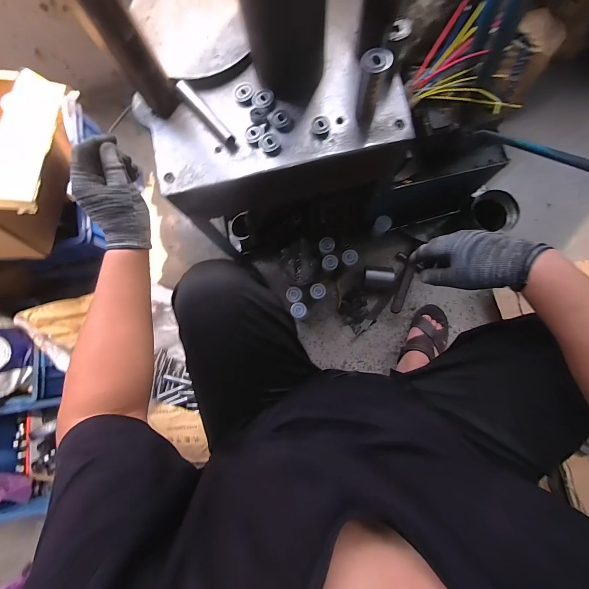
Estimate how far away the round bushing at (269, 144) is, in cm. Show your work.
Endpoints: (269, 132), (269, 156)
True span ≈ 4.2 cm
Apparent span = 156 - 132 = 24 px
Focal length ≈ 280 px
Distance from the camera = focal length × true span / apparent span = 280 × 4.2 / 24 = 49.0 cm
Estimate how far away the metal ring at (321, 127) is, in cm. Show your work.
Endpoints: (320, 115), (320, 139)
True span ≈ 4.2 cm
Apparent span = 139 - 115 = 24 px
Distance from the camera = focal length × true span / apparent span = 280 × 4.2 / 24 = 49.0 cm
